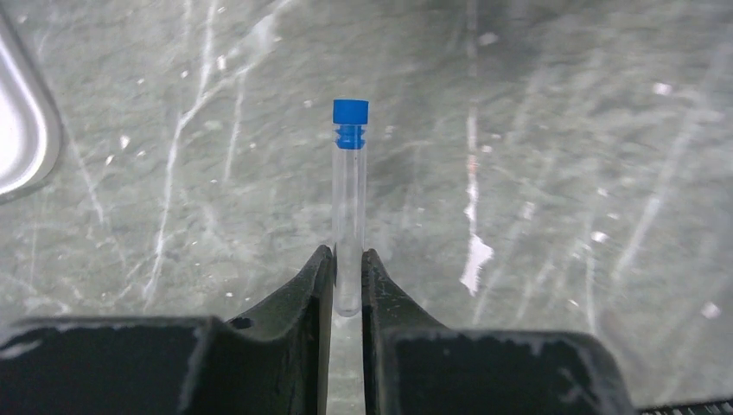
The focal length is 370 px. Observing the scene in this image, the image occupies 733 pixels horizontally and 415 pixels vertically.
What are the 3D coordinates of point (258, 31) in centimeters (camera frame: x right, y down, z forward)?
(-5.6, -9.3, 19.3)

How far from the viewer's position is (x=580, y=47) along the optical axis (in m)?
0.211

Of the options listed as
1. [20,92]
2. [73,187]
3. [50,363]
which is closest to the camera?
[50,363]

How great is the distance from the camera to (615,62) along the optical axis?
21.4cm

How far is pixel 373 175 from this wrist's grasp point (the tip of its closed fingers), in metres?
0.076

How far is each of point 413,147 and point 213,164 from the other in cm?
11.2

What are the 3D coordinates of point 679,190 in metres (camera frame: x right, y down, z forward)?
(0.201, -0.012, 0.236)

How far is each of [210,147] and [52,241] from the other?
104 millimetres

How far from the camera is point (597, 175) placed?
22.8cm

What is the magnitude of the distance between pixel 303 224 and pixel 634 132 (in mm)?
207

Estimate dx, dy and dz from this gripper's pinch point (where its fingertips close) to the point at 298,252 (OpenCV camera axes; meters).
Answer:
(-0.033, 0.008, 0.071)

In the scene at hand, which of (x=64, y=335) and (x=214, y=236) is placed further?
(x=214, y=236)

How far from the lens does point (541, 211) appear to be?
230mm

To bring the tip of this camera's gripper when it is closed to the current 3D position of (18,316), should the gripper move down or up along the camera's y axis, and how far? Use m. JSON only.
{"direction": "down", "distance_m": 0.044}

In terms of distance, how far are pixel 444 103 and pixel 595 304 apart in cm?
16.9

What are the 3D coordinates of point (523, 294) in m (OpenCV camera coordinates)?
(0.102, 0.055, 0.241)

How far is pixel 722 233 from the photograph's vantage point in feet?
0.803

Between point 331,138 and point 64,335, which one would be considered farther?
point 331,138

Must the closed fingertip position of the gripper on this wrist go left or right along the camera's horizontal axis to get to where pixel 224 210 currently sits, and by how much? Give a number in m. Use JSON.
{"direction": "left", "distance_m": 0.074}

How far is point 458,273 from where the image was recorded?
0.233 m

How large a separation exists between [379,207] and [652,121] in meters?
0.174

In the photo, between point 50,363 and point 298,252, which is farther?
point 298,252

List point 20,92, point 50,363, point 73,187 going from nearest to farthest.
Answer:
1. point 50,363
2. point 20,92
3. point 73,187

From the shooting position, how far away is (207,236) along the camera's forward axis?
0.214 m

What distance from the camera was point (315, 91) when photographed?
0.664 feet

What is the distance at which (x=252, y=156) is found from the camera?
20.7 cm

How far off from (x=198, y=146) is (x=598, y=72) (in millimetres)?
231
